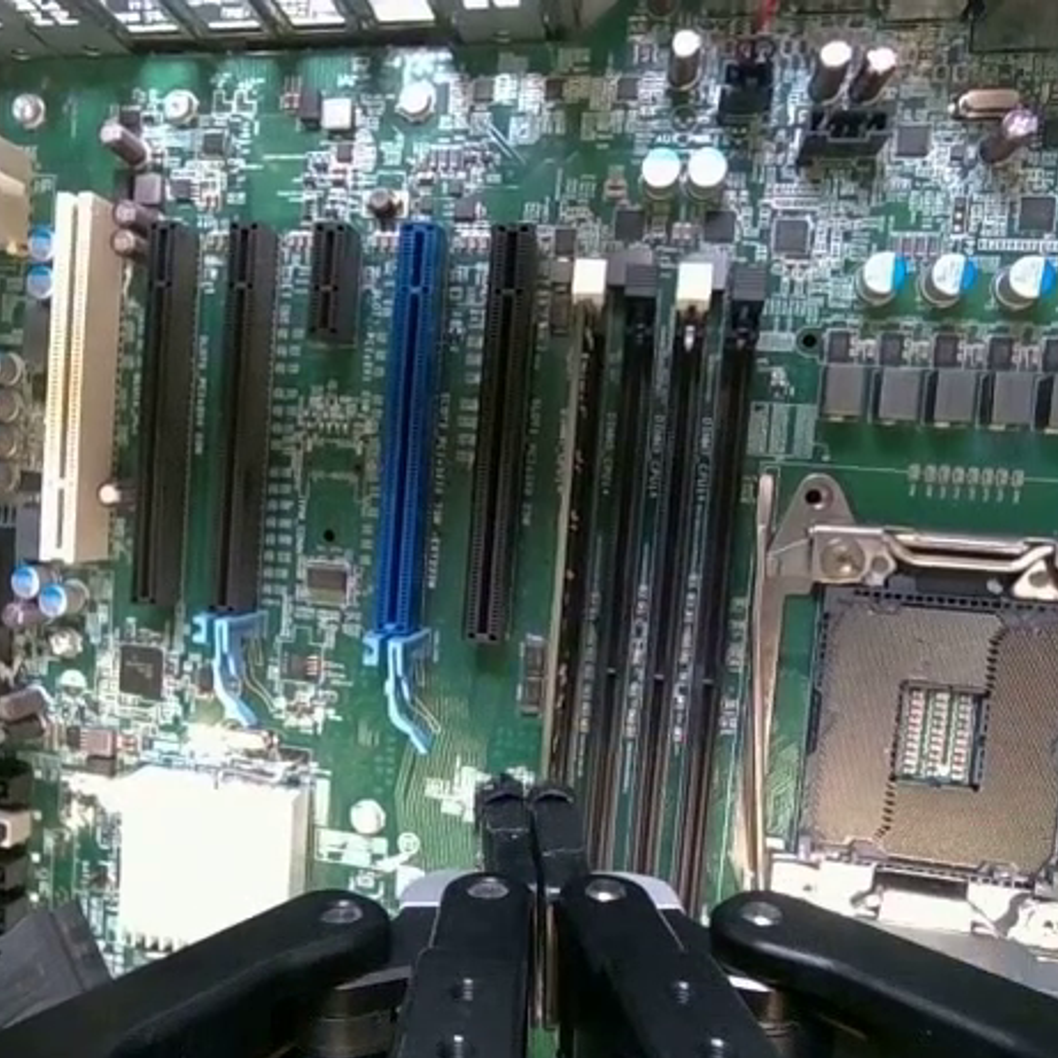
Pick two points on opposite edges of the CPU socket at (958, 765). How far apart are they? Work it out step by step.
True size ≈ 8.2 cm
Endpoints: (947, 936), (973, 535)
Size in pixels = √((973 - 947)² + (936 - 535)²) = 402 px
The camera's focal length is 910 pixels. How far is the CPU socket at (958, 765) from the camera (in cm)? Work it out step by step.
Distance = focal length × true size / size in pixels = 910 × 8.2 / 402 = 18.6 cm
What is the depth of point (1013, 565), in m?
0.18
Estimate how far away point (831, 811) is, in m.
0.19
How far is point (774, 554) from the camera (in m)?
0.19
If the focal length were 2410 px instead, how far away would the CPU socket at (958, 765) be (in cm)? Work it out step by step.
Distance = focal length × true size / size in pixels = 2410 × 8.2 / 402 = 49.2 cm
